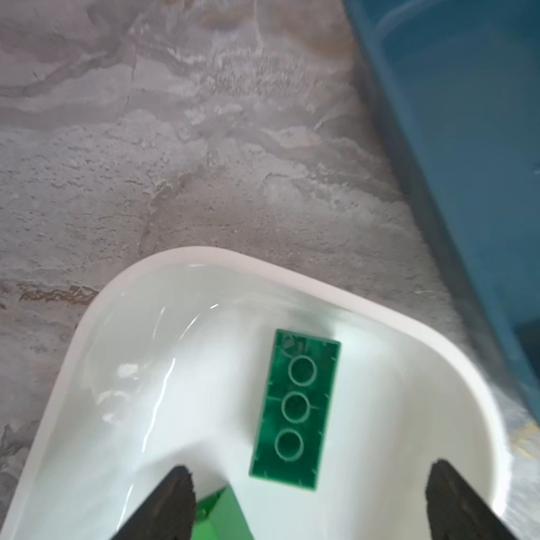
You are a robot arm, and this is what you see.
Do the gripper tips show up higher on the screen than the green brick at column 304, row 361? No.
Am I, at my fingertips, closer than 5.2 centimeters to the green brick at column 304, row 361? No.
